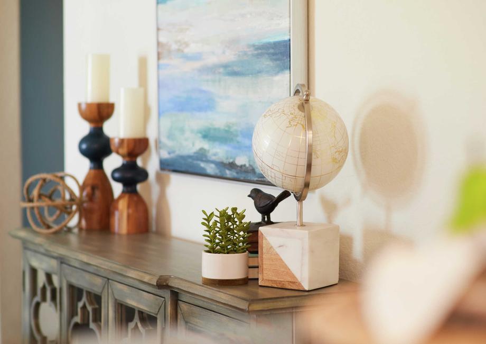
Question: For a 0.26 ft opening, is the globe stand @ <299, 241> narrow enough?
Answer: no

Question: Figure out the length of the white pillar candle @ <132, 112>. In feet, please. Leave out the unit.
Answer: 0.3

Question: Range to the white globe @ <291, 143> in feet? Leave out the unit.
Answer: 4.0

